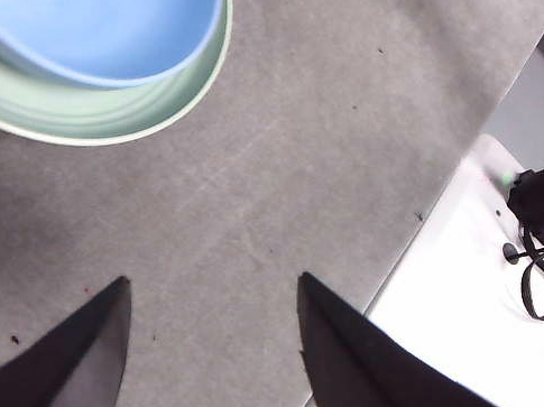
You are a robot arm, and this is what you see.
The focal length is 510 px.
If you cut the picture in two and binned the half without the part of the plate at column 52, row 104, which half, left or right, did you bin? right
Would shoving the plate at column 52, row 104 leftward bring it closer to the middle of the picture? no
